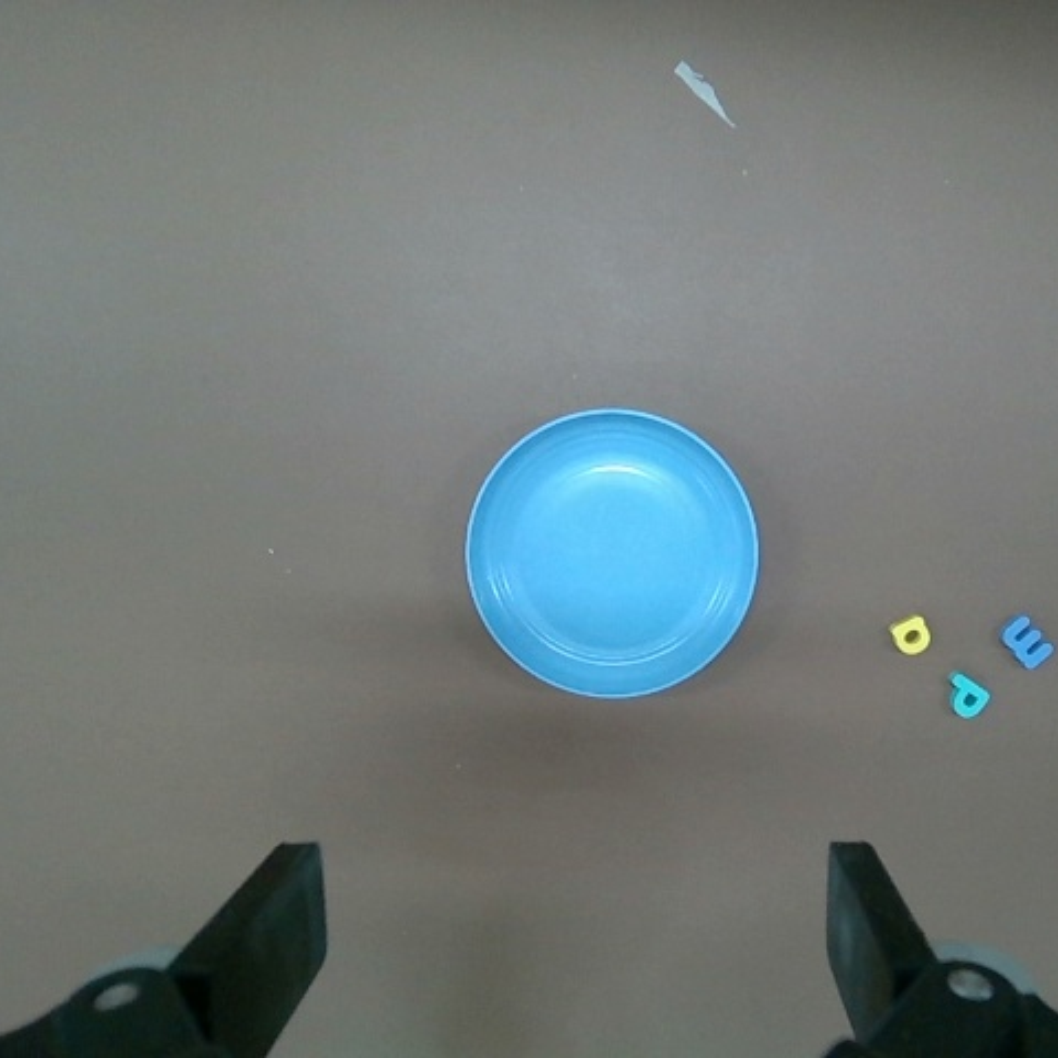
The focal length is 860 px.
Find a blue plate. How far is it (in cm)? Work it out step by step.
Position in the image: (613, 534)
Opposite edges: (466, 554), (757, 554)
Span in pixels = 757 - 466 = 291 px
Real span ≈ 19.8 cm
Depth = focal length × real span / span in pixels = 860 × 19.8 / 291 = 58.5 cm
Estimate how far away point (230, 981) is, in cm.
11.6
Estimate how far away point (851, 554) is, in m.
0.607
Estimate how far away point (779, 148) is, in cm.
56.8
